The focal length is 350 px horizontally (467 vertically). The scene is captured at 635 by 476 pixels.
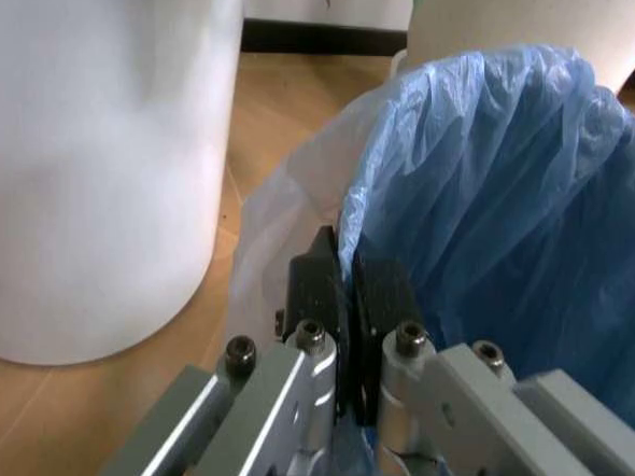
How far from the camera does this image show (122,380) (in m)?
0.391

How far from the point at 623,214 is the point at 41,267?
418 millimetres

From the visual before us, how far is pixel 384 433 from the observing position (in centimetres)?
9.4

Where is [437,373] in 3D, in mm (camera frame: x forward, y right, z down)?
(76, 27, 22)

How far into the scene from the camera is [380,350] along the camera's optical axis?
0.092 metres

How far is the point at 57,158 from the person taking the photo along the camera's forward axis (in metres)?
0.240

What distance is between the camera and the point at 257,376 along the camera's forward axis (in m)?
0.077

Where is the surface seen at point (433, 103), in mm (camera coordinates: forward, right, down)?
(156, 52, -45)

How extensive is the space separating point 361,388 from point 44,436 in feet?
1.305

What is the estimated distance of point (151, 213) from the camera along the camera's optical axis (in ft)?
1.038

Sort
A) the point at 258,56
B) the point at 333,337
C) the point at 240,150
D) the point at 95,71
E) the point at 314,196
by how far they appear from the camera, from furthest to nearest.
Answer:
the point at 258,56, the point at 240,150, the point at 95,71, the point at 314,196, the point at 333,337

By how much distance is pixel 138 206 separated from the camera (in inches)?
11.86

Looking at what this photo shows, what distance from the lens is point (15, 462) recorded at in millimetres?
325

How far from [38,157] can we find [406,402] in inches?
10.66

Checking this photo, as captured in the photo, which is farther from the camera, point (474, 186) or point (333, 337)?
point (474, 186)

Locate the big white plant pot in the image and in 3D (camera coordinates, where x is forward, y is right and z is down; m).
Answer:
(89, 161), at (0.252, -0.168, -0.043)

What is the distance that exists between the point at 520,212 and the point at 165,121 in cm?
25.8

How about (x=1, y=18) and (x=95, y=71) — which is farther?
(x=95, y=71)
